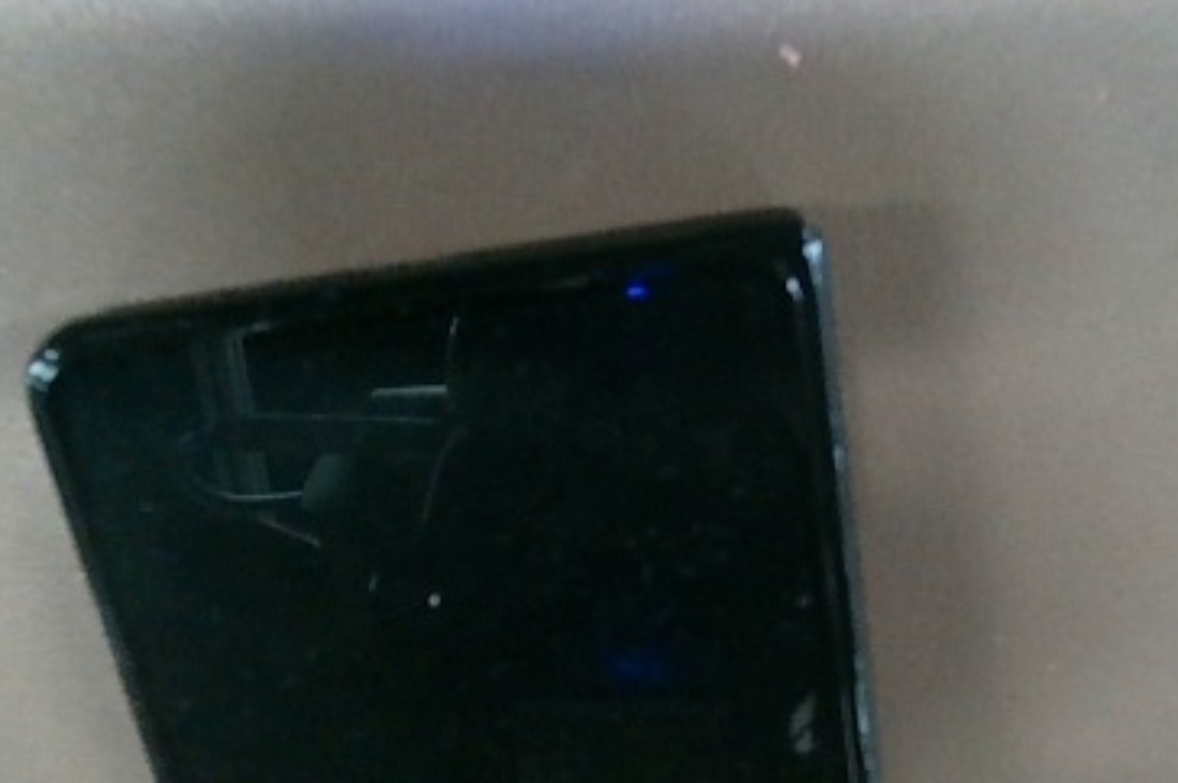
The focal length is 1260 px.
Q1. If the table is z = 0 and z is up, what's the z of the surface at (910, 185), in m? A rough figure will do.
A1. 0.00

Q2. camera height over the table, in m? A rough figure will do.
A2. 0.11

